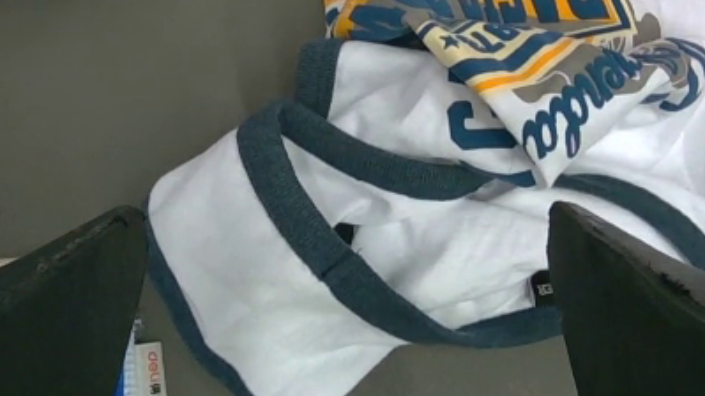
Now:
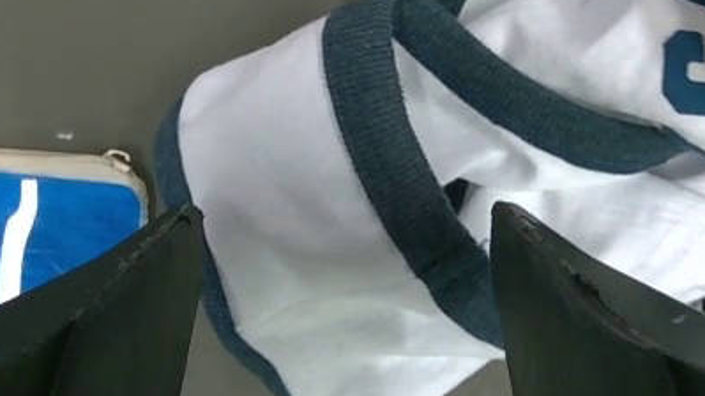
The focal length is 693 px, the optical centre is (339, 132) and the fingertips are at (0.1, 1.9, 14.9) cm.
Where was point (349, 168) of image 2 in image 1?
[264, 215]
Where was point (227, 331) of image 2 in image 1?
[197, 345]
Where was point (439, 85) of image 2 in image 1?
[319, 162]
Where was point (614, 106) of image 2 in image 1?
[427, 154]
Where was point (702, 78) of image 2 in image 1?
[473, 127]
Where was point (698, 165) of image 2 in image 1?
[501, 189]
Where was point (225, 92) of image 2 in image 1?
[177, 185]
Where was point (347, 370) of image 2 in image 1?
[287, 367]
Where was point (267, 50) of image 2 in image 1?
[202, 155]
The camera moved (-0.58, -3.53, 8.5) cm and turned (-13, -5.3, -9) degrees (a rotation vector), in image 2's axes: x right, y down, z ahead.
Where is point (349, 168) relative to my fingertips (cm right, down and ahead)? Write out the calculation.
In image 1: (264, 215)
Lens distortion: small
With the camera's turn undone = (264, 215) rotated by (13, 5.3, 9) degrees = (329, 50)
Disparity in y = 50 - 168 = -118 px
Pixels from centre = 50 - 132 = -82 px
Depth = (focal length · move down - pixels from centre · move ahead) / disparity = (693 · (-3.53) - (-82) · 8.5) / (-118) = (-2446.29 - (-697)) / (-118) = -1749.29 / (-118) = 14.8 cm
Right of the camera = (x - centre x) · depth / focal length = (349 - 339) · 14.8 / 693 = 0.2 cm
Down from the camera = (y - centre y) · depth / focal length = (168 - 132) · 14.8 / 693 = 0.8 cm
Offset = (right, down, depth) - fingertips = (0.2, 0.8, 14.8) - (0.1, 1.9, 14.9) = (0.1, -1.1, -0.1) cm
If I closed now, would that point be between the fingertips? maybe
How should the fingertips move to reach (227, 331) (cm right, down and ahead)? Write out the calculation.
In image 1: (197, 345)
Lens distortion: small
With the camera's turn undone = (197, 345) rotated by (13, 5.3, 9) degrees = (249, 162)
Disparity in y = 162 - 331 = -169 px
Pixels from centre = 162 - 132 = 30 px
Depth = (focal length · move down - pixels from centre · move ahead) / disparity = (693 · (-3.53) - 30 · 8.5) / (-169) = (-2446.29 - 255) / (-169) = -2701.29 / (-169) = 16.0 cm
Right of the camera = (x - centre x) · depth / focal length = (227 - 339) · 16.0 / 693 = -2.6 cm
Down from the camera = (y - centre y) · depth / focal length = (331 - 132) · 16.0 / 693 = 4.6 cm
Offset = (right, down, depth) - fingertips = (-2.6, 4.6, 16.0) - (0.1, 1.9, 14.9) = (-2.7, 2.7, 1.1) cm
If I closed now, would that point be between the fingertips? no
